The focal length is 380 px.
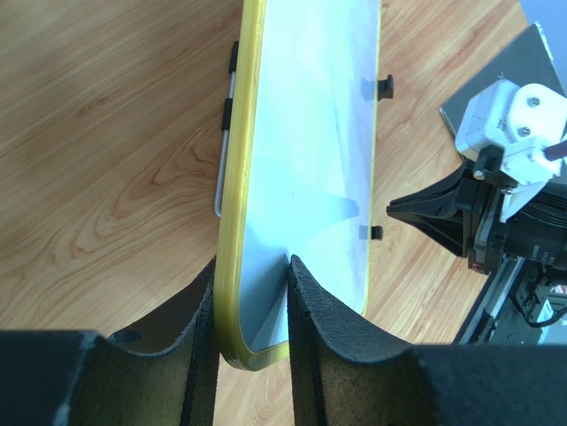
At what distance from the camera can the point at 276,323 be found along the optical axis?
13.4 centimetres

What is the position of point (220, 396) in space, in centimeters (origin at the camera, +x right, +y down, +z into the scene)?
(-5.2, 14.9, 30.7)

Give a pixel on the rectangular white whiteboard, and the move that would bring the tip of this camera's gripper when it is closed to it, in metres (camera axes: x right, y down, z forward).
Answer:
(309, 133), offset (0.022, -0.055, 0.022)

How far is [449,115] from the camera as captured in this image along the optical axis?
494 mm

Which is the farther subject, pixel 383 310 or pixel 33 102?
pixel 383 310

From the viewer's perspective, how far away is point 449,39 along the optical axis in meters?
0.51

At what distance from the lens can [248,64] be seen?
0.12 m

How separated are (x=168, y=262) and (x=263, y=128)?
19.3 centimetres

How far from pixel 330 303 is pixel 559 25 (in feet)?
2.39

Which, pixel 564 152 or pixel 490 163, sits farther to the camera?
pixel 490 163

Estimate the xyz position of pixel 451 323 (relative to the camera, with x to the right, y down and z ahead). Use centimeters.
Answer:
(20.6, 13.7, 48.3)

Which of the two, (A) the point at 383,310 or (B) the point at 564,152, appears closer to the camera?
(B) the point at 564,152

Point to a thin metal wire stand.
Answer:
(221,177)

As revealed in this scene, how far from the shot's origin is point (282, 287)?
139 millimetres

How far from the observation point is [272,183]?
13.2 cm

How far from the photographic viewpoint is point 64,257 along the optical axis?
0.25 m

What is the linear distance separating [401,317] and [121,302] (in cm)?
30.0

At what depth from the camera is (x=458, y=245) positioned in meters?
0.34

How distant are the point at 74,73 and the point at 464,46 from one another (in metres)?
0.49
